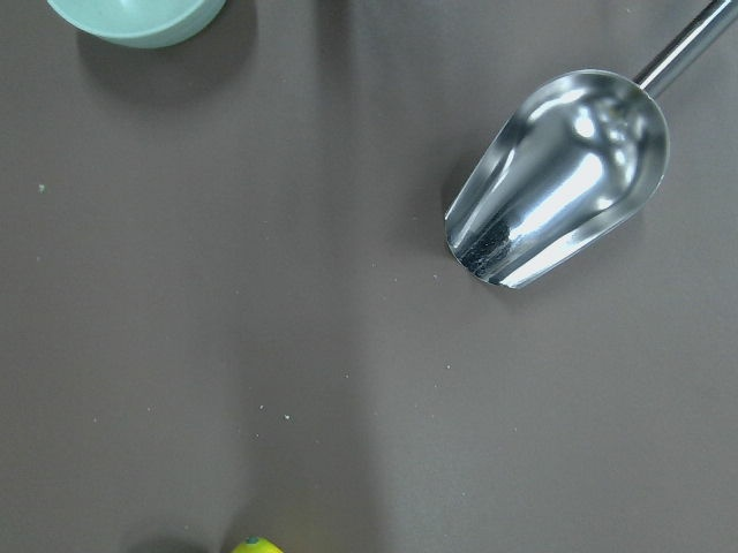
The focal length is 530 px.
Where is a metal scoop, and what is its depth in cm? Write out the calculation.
Position in the image: (578, 160)
Opposite edges: (561, 76), (644, 202)
Size in pixels = √((644 − 561)² + (202 − 76)²) = 151 px
Actual size ≈ 9.3 cm
Depth = focal length × actual size / size in pixels = 530 × 9.3 / 151 = 32.6 cm
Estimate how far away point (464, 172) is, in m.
0.370
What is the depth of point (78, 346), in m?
0.386
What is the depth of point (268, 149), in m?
0.380
